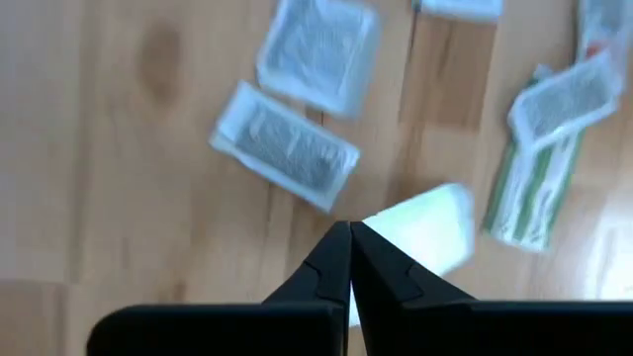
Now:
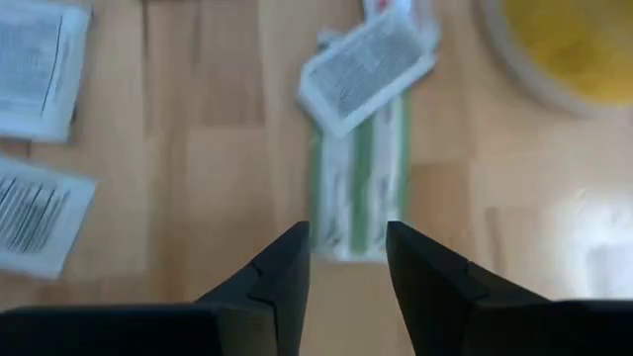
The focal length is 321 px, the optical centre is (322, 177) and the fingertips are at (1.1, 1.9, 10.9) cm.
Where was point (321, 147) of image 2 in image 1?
[513, 159]
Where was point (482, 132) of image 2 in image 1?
[628, 171]
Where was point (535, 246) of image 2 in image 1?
out of view
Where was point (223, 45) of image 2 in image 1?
[462, 63]
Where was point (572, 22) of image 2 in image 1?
out of view
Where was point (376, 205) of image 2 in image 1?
[537, 209]
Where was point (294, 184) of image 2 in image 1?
[486, 181]
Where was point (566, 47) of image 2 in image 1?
out of view
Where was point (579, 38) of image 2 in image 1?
out of view
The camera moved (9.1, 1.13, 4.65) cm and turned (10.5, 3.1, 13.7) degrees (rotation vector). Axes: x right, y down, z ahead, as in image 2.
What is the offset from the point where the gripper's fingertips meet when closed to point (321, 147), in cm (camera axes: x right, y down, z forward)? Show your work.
In image 1: (513, 159)
Lens distortion: small
Without the rotation = (513, 159) rotated by (-10.5, -3.1, -13.7) degrees = (487, 176)
Parallax in x = 487 − 321 = 166 px
Pixels from centre = 487 − 322 = 165 px
Depth = (focal length × move right − pixels from centre × move ahead) ÷ parallax = (321 × 9.1 − 165 × 4.65) ÷ 166 = (2921.1 − 767.25) ÷ 166 = 2153.85 ÷ 166 = 13.0 cm
Right of the camera = (x − centre x) × depth ÷ focal length = (321 − 322) × 13.0 ÷ 321 = 0.0 cm
Down from the camera = (y − centre y) × depth ÷ focal length = (147 − 177) × 13.0 ÷ 321 = -1.2 cm
Offset = (right, down, depth) − fingertips = (0.0, -1.2, 13.0) − (1.1, 1.9, 10.9) = (-1.1, -3.1, 2.1) cm
Between the fingers? no
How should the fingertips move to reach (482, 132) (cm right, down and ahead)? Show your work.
In image 1: (628, 171)
Lens distortion: small
Without the rotation = (628, 171) rotated by (-10.5, -3.1, -13.7) degrees = (592, 162)
Parallax in x = 592 − 482 = 110 px
Pixels from centre = 592 − 322 = 270 px
Depth = (focal length × move right − pixels from centre × move ahead) ÷ parallax = (321 × 9.1 − 270 × 4.65) ÷ 110 = (2921.1 − 1255.5) ÷ 110 = 1665.6 ÷ 110 = 15.1 cm
Right of the camera = (x − centre x) × depth ÷ focal length = (482 − 322) × 15.1 ÷ 321 = 7.5 cm
Down from the camera = (y − centre y) × depth ÷ focal length = (132 − 177) × 15.1 ÷ 321 = -2.1 cm
Offset = (right, down, depth) − fingertips = (7.5, -2.1, 15.1) − (1.1, 1.9, 10.9) = (6.4, -4.0, 4.2) cm
Between the fingers? no
